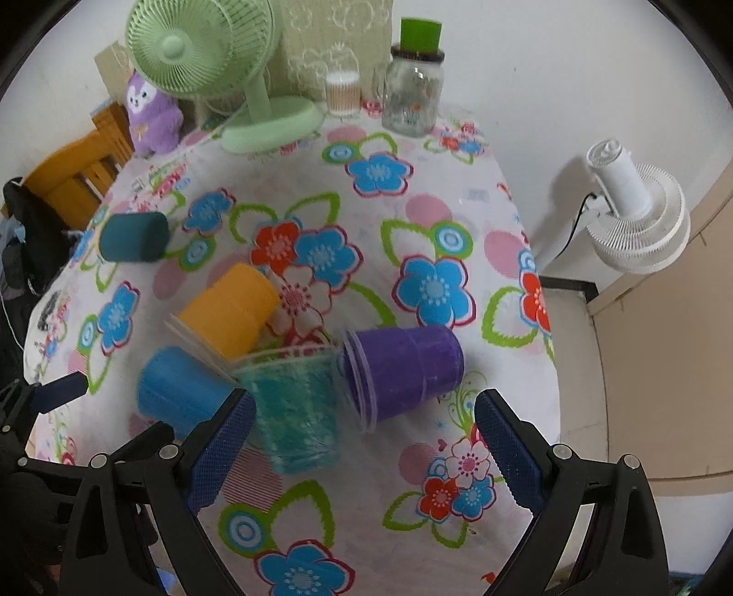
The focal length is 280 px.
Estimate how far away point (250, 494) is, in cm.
18.6
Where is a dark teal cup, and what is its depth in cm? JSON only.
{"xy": [134, 235], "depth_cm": 23.5}
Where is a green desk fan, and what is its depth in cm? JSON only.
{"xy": [260, 101], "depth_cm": 31.9}
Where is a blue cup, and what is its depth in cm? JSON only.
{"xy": [180, 389], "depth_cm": 16.2}
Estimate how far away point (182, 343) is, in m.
0.237
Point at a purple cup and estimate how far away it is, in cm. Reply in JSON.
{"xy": [403, 368], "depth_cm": 16.6}
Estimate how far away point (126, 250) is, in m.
0.241
